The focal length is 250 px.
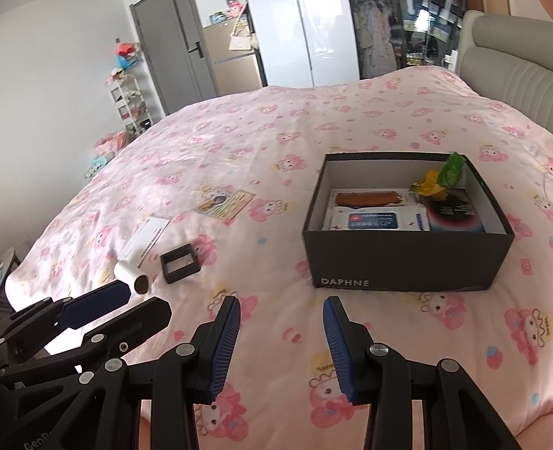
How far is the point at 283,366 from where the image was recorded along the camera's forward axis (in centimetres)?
27.3

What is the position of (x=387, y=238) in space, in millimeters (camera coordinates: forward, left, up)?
(280, -134, -16)

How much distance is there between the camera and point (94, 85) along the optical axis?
1.773 m

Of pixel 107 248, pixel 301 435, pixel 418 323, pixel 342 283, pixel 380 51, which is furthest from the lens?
pixel 380 51

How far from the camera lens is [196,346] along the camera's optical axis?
77mm

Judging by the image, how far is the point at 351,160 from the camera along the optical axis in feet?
1.539

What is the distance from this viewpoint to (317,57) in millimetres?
1660

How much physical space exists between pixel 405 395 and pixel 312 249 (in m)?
0.280

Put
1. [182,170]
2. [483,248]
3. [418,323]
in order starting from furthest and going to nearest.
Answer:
[182,170], [418,323], [483,248]

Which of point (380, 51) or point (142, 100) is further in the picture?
point (142, 100)

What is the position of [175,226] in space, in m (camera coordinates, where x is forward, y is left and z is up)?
(0.528, 0.228, -0.001)

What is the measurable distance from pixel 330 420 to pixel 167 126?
1.472 m

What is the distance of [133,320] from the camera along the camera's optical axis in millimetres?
102

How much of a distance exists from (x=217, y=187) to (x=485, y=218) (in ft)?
1.964

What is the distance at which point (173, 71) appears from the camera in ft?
7.884

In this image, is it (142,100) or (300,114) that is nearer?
(300,114)

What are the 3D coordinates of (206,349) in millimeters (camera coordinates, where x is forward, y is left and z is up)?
(77, 25, -43)

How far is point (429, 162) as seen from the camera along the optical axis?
41.0 centimetres

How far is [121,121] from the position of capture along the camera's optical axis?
87.24 inches

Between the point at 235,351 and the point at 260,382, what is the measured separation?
0.057 metres

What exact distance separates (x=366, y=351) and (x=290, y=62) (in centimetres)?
218.0

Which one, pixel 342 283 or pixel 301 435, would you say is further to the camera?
pixel 342 283

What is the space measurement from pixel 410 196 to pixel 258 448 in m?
0.473
